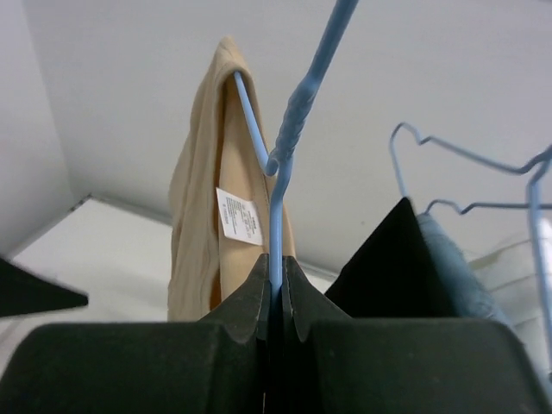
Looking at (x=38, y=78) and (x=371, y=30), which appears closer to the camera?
(x=371, y=30)

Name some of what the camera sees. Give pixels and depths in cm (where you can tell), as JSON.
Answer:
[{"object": "hanger", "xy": [276, 220]}, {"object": "t-shirt", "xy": [194, 224]}, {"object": "black garment", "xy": [397, 259], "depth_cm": 32.2}, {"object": "small white label", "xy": [239, 216], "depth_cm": 16.4}, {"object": "light-blue garment", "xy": [457, 267], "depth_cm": 30.4}]

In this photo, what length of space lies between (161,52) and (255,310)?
692mm

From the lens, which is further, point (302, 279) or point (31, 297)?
point (31, 297)

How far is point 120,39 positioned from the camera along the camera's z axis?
0.659m

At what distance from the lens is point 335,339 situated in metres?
0.032

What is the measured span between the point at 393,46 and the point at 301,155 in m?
0.257

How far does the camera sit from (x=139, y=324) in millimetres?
34

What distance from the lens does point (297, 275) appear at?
0.113 m

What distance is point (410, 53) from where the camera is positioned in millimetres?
536

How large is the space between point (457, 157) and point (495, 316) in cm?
42.1

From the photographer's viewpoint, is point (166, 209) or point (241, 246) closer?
point (241, 246)

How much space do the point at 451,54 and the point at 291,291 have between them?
564mm

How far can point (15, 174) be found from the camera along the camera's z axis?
0.778m

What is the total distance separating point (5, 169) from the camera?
75.1 cm

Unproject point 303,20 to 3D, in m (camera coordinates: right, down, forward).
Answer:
(0.034, -0.313, 0.551)

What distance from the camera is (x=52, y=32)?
0.696m

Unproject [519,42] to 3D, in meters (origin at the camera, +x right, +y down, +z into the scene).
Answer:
(0.347, -0.246, 0.491)
